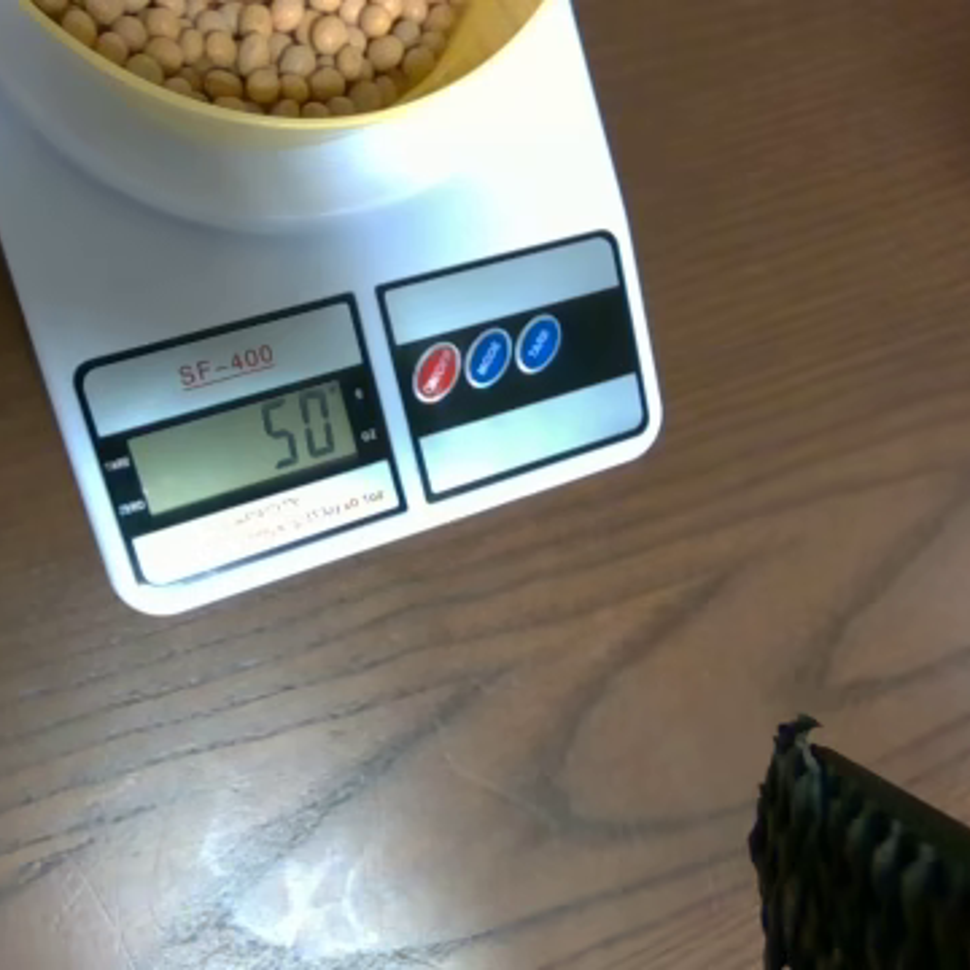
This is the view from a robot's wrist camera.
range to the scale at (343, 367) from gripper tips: 132mm
